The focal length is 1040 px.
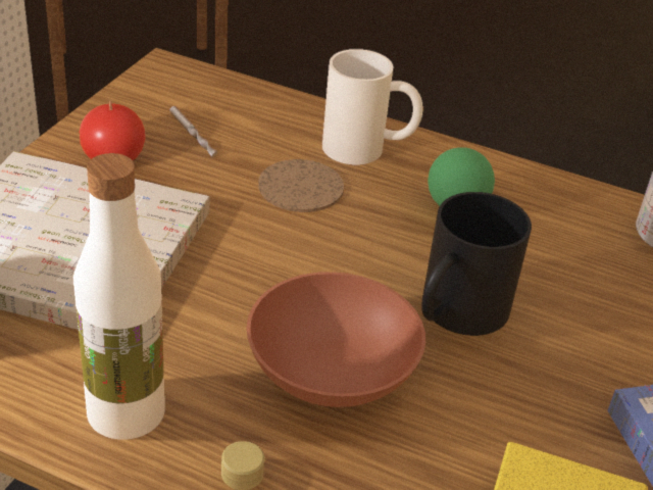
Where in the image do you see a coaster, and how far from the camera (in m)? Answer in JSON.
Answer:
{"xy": [301, 186], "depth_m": 1.061}

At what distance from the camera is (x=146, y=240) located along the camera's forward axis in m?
0.948

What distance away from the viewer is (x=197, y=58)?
9.324 feet

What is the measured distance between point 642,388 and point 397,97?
1.988 meters

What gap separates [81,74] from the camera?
2.732 m

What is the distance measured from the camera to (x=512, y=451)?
0.760 metres

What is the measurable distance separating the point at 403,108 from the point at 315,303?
1879 millimetres

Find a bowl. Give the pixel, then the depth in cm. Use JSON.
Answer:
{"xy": [335, 338], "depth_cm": 89.0}

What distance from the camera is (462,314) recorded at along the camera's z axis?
2.949 feet

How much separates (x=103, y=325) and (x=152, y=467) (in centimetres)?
12.5

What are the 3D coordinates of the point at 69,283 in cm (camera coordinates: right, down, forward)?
(-22.0, 3.3, 89.4)

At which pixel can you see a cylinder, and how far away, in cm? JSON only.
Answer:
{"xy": [242, 466], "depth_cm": 75.5}

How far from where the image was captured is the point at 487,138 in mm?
2637

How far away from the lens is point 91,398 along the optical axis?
77.7cm

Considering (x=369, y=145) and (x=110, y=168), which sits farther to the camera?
(x=369, y=145)

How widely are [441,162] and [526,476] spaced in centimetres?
37.2

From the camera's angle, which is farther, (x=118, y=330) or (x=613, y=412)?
(x=613, y=412)

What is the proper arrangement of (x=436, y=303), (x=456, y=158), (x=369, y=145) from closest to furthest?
(x=436, y=303)
(x=456, y=158)
(x=369, y=145)

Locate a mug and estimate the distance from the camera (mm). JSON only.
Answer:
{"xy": [362, 106], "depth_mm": 1062}

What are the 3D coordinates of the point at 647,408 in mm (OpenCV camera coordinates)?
(254, 129, 823)

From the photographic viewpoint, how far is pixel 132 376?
752 mm
